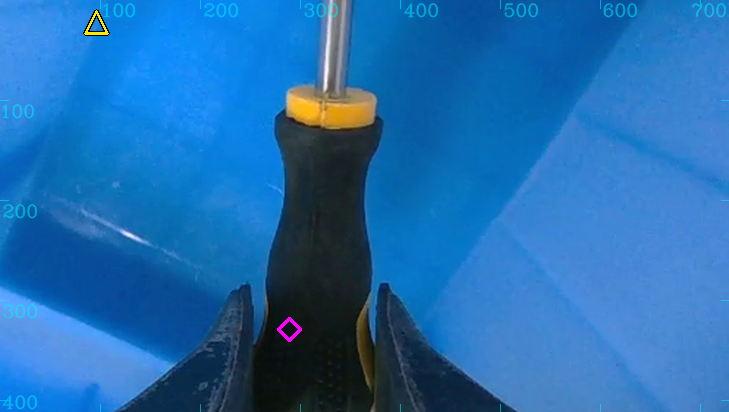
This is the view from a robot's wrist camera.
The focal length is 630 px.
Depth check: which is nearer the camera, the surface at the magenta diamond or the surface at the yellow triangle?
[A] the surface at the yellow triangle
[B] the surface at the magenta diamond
B
